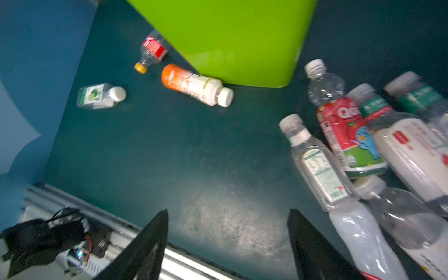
[request] Along the line the hand is pointing, how far ahead of the fingertips does the red-and-green cartoon label at <349, 135> lie?
[reply] around 15.8cm
[request] Measure the sideways offset of the red-and-green cartoon label at <349, 135> from the jaws.
[reply] right: 20.4cm
